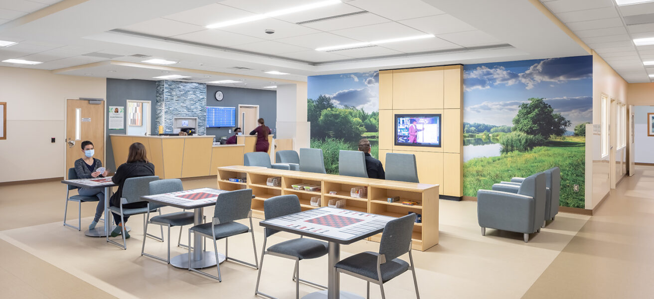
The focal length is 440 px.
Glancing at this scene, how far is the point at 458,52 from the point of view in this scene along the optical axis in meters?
7.81

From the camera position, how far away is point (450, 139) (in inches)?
332

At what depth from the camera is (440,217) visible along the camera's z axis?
6961 mm

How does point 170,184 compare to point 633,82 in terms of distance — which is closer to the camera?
point 170,184

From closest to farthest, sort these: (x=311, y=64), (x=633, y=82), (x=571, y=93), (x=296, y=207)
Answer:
(x=296, y=207), (x=571, y=93), (x=311, y=64), (x=633, y=82)

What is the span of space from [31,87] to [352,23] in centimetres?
863

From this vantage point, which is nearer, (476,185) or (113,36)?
(113,36)

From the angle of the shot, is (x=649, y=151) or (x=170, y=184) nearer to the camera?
(x=170, y=184)

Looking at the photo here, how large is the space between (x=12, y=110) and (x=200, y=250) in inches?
322

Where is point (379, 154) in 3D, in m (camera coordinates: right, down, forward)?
(1.12, 0.11, 9.48)

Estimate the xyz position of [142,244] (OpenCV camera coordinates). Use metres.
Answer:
(-2.13, 1.10, 5.09)

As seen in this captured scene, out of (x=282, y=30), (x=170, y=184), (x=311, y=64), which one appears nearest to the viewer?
(x=170, y=184)

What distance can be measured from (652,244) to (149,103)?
39.0ft

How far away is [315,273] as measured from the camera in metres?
4.34

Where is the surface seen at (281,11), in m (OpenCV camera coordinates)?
(-0.52, -1.61, 5.12)

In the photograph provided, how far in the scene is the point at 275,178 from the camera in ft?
22.1

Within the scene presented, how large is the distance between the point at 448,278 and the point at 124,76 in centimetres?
1016

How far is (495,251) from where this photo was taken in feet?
17.0

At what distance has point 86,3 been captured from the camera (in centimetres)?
439

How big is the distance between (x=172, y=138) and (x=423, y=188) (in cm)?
724

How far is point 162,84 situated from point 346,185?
837cm

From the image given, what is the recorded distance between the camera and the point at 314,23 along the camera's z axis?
224 inches

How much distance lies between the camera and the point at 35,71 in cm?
1034
